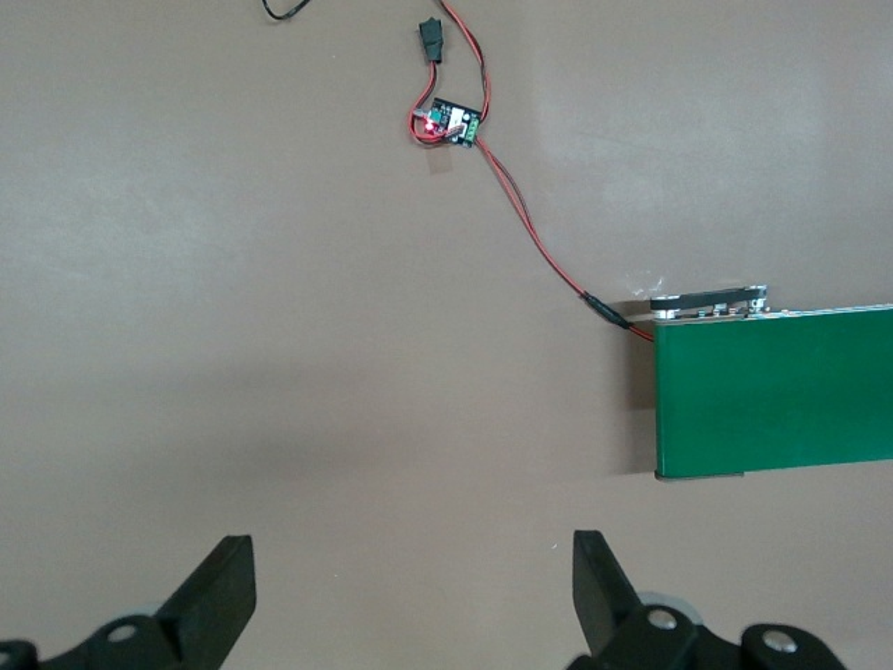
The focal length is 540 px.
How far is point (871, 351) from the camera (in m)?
0.50
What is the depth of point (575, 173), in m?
0.54
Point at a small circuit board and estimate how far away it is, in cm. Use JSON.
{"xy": [451, 119], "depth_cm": 52.6}
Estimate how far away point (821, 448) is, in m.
0.51
